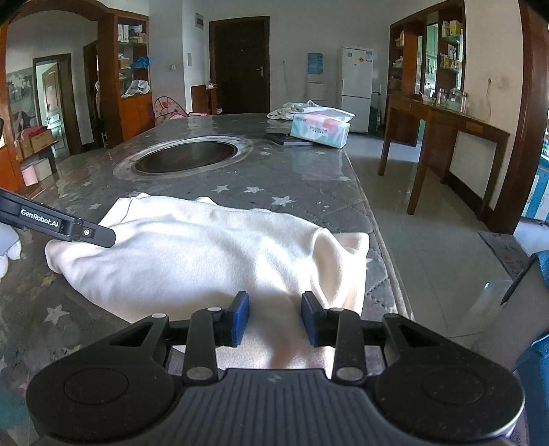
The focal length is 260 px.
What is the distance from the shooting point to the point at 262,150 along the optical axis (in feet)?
1.695

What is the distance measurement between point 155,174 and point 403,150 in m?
3.506

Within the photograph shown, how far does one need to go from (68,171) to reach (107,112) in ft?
3.495

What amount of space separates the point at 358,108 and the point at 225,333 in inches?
164.18

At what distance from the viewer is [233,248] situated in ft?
0.648

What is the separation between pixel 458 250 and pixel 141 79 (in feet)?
14.267

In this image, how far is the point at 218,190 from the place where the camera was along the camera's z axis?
0.353 metres

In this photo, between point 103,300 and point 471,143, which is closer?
point 103,300

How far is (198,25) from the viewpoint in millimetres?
2984

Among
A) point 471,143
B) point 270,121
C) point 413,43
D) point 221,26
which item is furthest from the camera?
point 221,26

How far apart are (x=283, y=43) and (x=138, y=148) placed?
4.094 m

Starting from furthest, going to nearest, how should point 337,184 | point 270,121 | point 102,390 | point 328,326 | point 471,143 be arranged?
point 471,143, point 270,121, point 337,184, point 328,326, point 102,390

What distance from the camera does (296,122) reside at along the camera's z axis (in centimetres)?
53.0

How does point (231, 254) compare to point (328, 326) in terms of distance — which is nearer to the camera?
point (328, 326)

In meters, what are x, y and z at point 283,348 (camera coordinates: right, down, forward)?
(0.005, 0.060, 0.129)

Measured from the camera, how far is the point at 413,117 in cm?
310.9

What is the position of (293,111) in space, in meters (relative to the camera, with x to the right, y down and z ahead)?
(0.071, -0.460, 0.851)

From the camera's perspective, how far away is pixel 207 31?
3.261 metres

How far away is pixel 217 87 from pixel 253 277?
4761mm

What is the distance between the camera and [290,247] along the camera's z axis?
0.645 ft

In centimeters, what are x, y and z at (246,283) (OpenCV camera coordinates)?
(-1.7, 3.0, 16.1)

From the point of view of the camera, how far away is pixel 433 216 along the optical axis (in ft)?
5.378

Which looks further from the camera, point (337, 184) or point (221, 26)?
point (221, 26)
